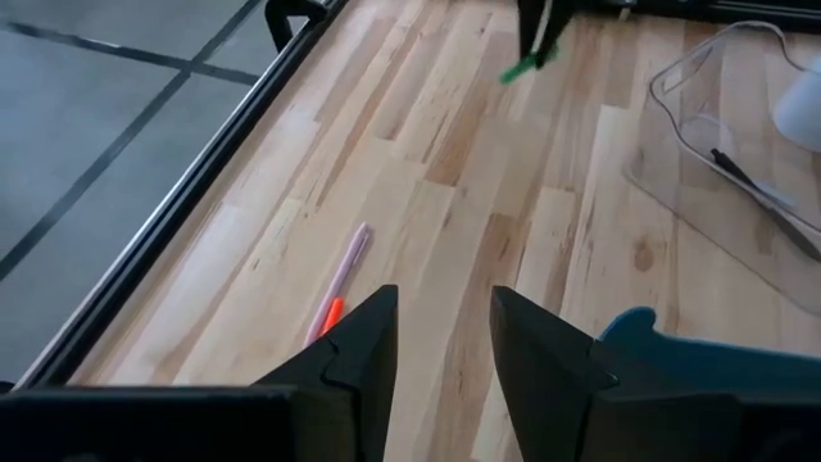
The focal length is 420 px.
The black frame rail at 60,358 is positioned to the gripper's left.
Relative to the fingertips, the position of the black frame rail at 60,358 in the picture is lower.
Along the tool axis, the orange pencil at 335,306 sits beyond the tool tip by 24.3 cm.
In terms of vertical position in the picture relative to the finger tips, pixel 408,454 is further down.
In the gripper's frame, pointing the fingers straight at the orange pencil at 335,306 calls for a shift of 8.3 cm left and 13.8 cm down.
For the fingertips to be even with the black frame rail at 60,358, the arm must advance 21.5 cm.
